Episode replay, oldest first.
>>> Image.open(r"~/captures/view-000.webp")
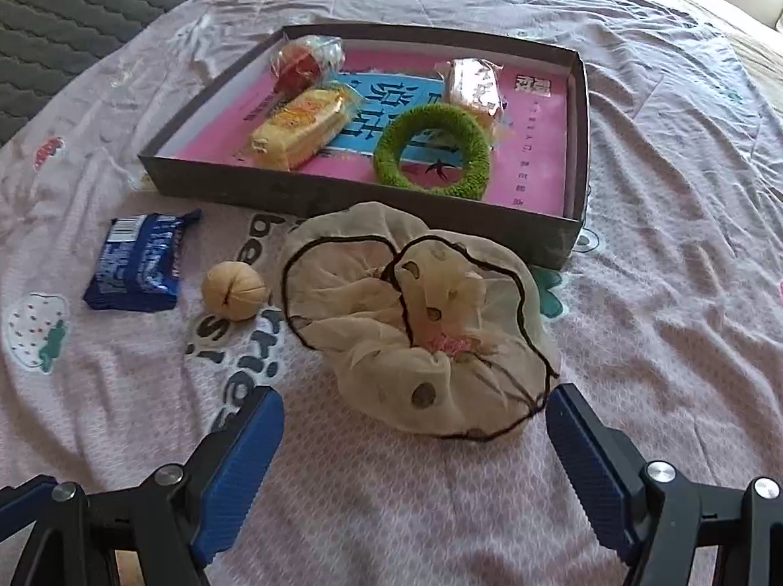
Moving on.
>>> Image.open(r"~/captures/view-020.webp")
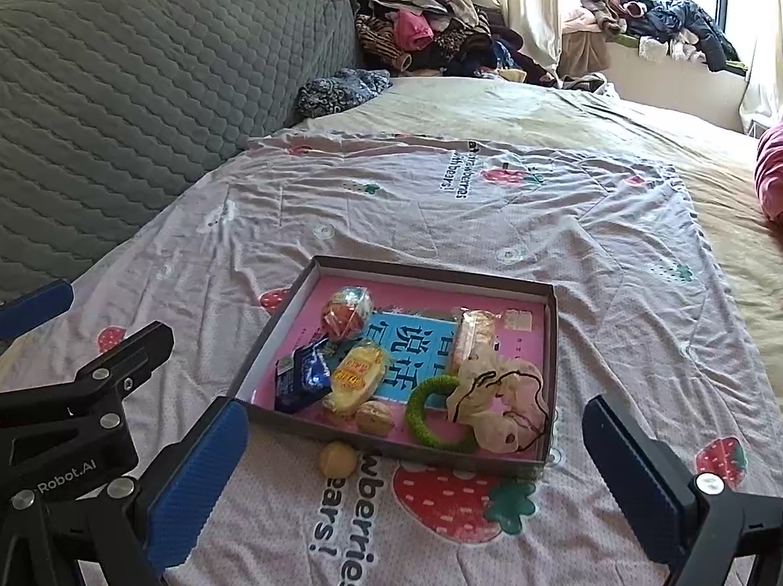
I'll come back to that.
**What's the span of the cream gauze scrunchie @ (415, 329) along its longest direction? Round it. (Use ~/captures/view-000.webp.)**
11 centimetres or so.

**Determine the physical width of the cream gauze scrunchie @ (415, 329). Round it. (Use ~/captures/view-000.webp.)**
About 7 centimetres, judging by the image.

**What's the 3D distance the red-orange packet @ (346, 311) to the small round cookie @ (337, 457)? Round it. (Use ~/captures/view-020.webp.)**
Around 15 centimetres, point to point.

